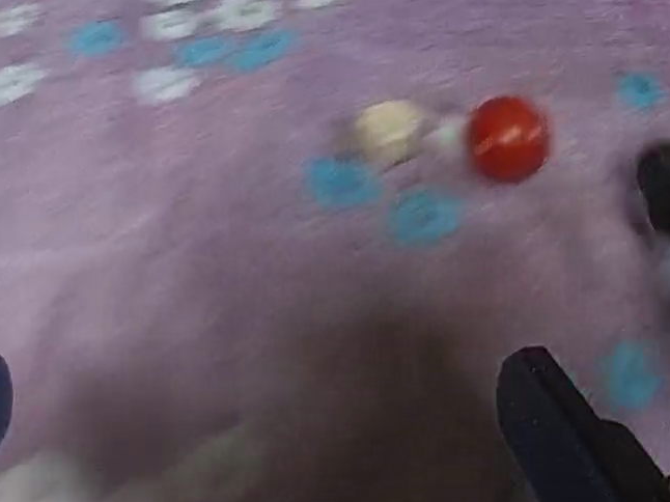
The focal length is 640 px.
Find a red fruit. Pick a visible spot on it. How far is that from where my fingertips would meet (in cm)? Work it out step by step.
Where the fingertips would meet: at (250, 339), depth ≈ 13.1 cm
Red fruit: at (506, 136), depth ≈ 19.0 cm
Forward = object depth − fingertip depth = 19.0 − 13.1 = 5.9 cm
Right of the fingertips ≈ 8.1 cm
Down from the fingertips ≈ -4.6 cm
Total distance = √(forward² + right² + down²) = √(5.9² + 8.1² + (-4.6)²) = 11.0 cm
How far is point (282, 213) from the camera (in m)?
0.20
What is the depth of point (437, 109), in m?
0.23
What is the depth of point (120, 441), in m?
0.16
